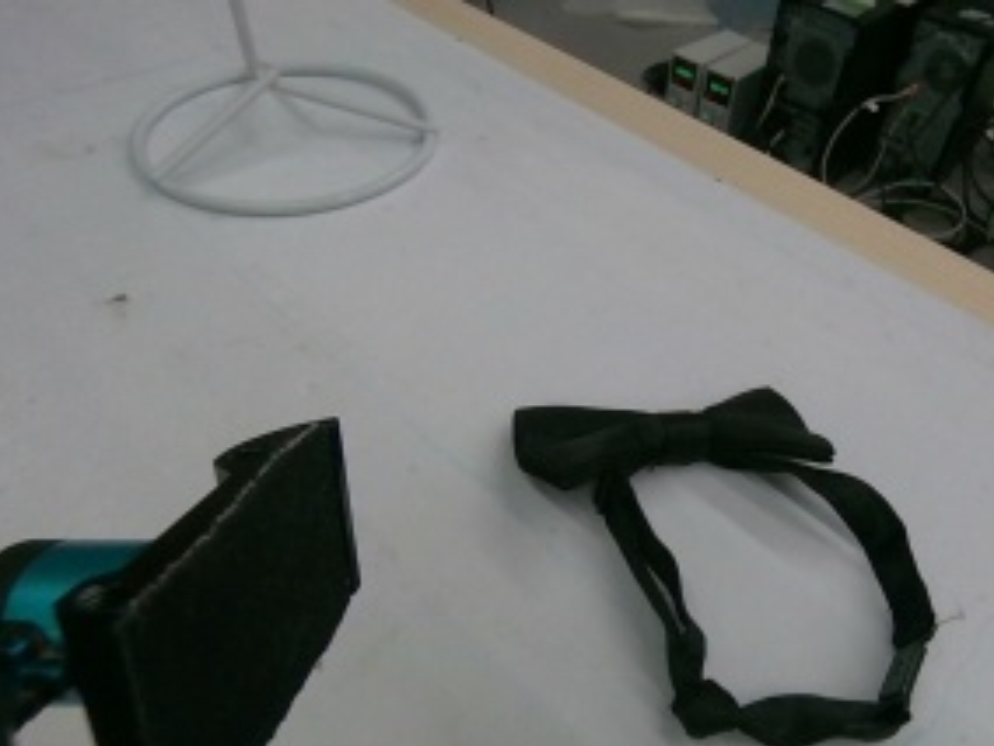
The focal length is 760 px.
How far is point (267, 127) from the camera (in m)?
0.37
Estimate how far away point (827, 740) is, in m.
0.20
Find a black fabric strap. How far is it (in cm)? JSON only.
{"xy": [575, 446], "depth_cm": 22.7}
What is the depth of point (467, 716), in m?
0.19
